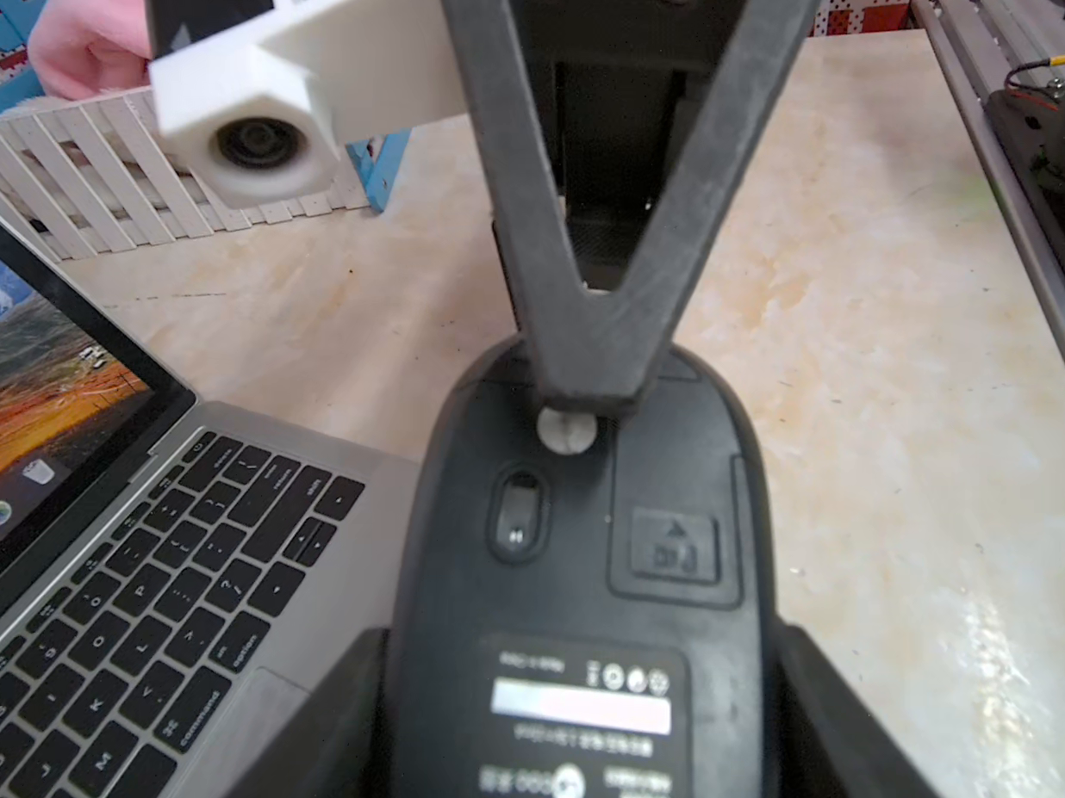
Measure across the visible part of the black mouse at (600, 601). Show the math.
Actual span ≈ 5.2 cm
Endpoints: (396, 601), (773, 601)
Span in pixels = 773 − 396 = 377 px
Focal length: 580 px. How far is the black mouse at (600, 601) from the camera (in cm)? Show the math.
Depth = focal length × actual span / span in pixels = 580 × 5.2 / 377 = 8.0 cm
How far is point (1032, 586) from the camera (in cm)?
18.3
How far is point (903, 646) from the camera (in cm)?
17.8
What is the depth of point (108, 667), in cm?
20.6
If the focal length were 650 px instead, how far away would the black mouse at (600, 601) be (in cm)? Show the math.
Depth = focal length × actual span / span in pixels = 650 × 5.2 / 377 = 9.0 cm
